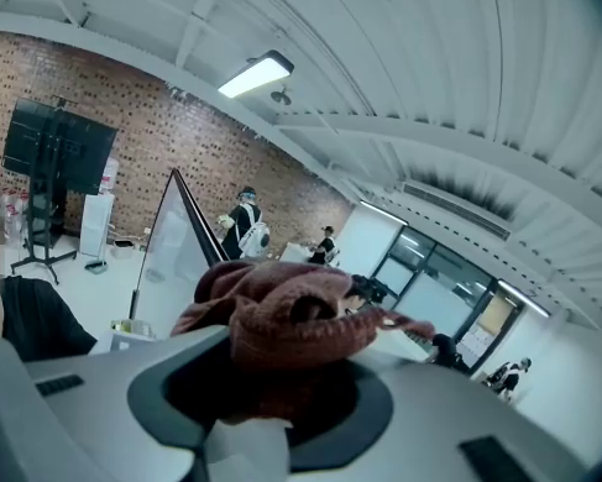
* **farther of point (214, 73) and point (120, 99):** point (214, 73)
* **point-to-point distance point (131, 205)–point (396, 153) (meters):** 3.44
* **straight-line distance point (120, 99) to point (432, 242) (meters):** 5.99
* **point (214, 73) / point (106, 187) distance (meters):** 1.92
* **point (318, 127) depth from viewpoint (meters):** 2.02
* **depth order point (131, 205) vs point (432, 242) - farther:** point (432, 242)
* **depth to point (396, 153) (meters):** 2.09
